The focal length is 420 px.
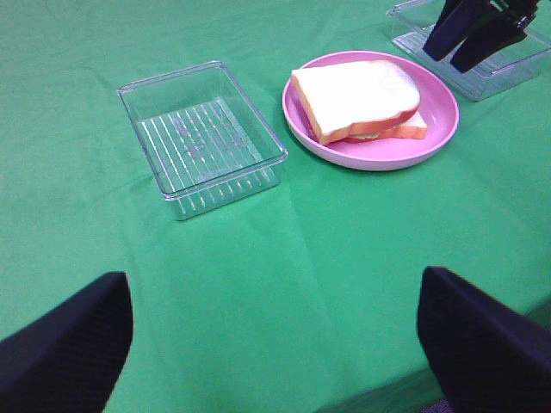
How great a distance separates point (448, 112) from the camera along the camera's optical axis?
520 mm

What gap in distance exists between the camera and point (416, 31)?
612 mm

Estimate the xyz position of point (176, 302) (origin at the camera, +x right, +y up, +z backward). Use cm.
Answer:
(-8.7, -10.3, -38.2)

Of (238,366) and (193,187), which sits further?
(193,187)

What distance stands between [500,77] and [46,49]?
2.109ft

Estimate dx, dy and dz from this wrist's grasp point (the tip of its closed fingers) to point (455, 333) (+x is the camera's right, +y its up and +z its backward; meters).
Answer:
(0.043, -0.003, 0.020)

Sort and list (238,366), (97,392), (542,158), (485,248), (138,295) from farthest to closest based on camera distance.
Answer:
(542,158)
(485,248)
(138,295)
(238,366)
(97,392)

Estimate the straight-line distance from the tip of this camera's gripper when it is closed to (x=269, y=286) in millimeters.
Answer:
278

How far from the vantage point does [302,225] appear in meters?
0.44

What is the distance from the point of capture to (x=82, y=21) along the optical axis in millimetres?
694

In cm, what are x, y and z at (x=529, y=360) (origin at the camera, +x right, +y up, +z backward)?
(4.4, -3.0, -7.4)

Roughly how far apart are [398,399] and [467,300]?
306mm

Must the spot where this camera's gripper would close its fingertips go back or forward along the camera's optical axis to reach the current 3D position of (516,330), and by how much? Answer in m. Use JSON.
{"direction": "back", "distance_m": 0.036}

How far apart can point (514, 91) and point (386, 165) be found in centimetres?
25.6

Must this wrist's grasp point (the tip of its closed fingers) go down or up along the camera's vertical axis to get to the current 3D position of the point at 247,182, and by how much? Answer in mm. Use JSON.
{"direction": "up", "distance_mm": 37}

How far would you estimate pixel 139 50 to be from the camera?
2.104ft

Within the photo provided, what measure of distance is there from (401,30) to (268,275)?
44.5 cm

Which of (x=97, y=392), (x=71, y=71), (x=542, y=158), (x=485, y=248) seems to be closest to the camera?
(x=97, y=392)

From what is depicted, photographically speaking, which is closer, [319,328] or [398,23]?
[319,328]

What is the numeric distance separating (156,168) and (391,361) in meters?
0.31

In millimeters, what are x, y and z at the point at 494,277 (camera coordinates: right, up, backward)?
(207, -84, -401)

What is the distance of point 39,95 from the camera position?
1.870ft

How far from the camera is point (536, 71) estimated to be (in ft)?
1.95

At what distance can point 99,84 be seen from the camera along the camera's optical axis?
0.59 m

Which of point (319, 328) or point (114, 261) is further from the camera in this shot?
point (114, 261)

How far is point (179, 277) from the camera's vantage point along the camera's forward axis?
398mm

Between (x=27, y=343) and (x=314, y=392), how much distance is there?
29.7 cm
